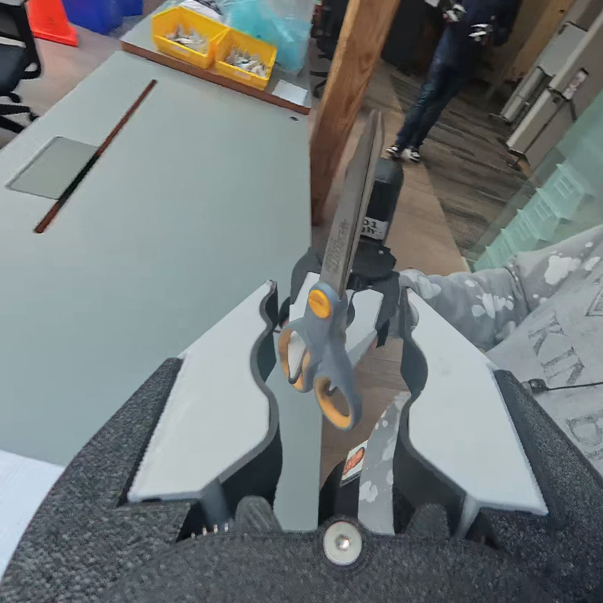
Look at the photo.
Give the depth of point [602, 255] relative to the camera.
24.8 cm.
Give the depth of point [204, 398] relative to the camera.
8.3 cm.
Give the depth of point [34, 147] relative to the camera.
93.7 cm.
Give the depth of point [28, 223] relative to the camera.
76.6 cm.
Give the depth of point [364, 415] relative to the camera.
149.8 cm.
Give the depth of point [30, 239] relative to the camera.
73.8 cm.
